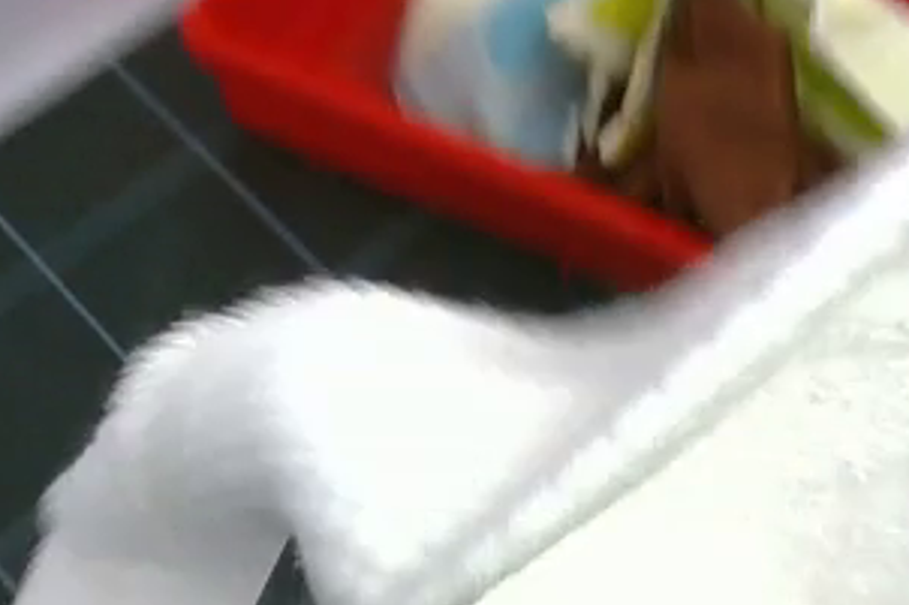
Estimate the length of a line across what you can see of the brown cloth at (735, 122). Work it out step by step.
True size ≈ 8.9 cm
Edge pixels: (684, 221), (782, 32)
Apparent size = √((782 - 684)² + (221 - 32)²) = 213 px
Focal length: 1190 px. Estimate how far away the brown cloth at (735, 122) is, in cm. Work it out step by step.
Distance from the camera = focal length × true size / apparent size = 1190 × 8.9 / 213 = 49.7 cm
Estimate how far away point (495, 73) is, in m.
0.571
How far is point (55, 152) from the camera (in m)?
0.649
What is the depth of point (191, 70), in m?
0.673
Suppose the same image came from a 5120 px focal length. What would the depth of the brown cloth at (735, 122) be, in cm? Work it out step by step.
Distance from the camera = focal length × true size / apparent size = 5120 × 8.9 / 213 = 213.9 cm
